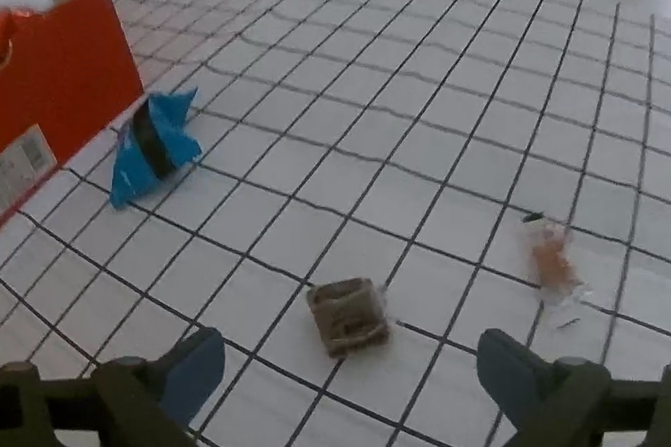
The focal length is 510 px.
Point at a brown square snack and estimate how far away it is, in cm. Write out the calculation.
Position in the image: (348, 316)
Edge pixels: (342, 280), (356, 350)
Size in pixels = sqrt((356 - 342)^2 + (350 - 280)^2) = 71 px
Physical size: about 3.2 cm
Depth = focal length * physical size / size in pixels = 510 * 3.2 / 71 = 23.0 cm
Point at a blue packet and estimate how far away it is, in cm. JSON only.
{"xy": [155, 149], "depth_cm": 29.4}
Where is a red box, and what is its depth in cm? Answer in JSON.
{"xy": [22, 135], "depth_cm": 29.6}
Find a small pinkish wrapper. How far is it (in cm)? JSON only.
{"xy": [551, 262], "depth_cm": 24.0}
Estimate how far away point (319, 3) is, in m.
0.46
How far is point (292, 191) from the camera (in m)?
0.30
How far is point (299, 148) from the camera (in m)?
0.33
